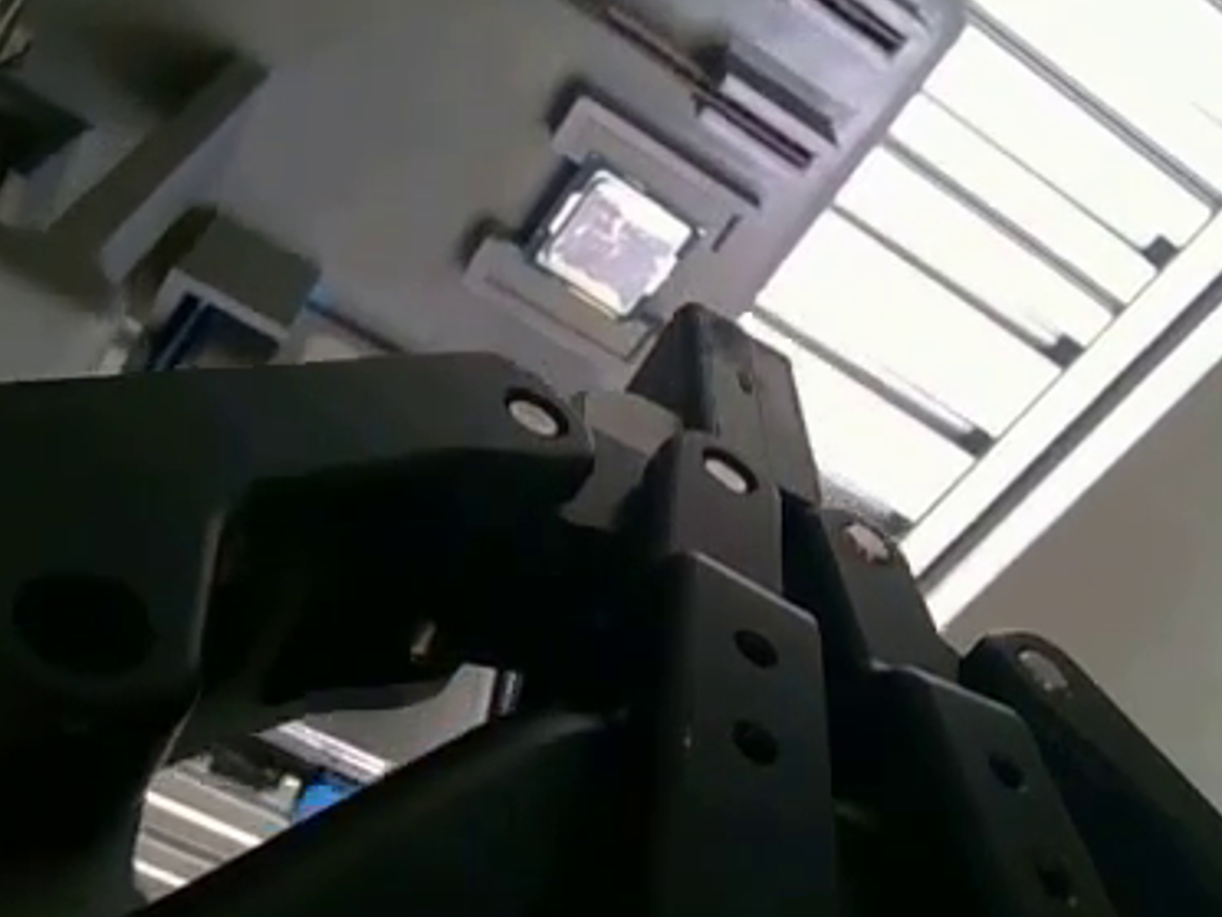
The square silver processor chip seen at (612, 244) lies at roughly 35.2 centimetres from the camera.
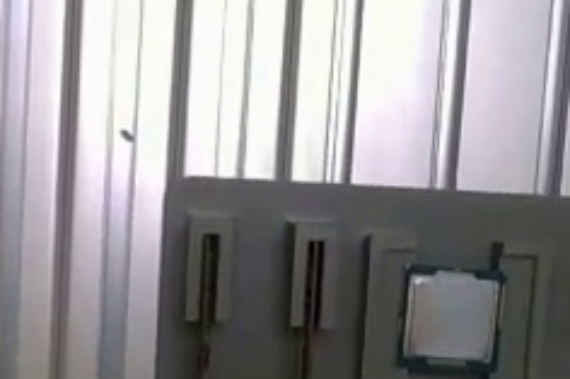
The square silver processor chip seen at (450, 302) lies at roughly 33.8 centimetres from the camera.
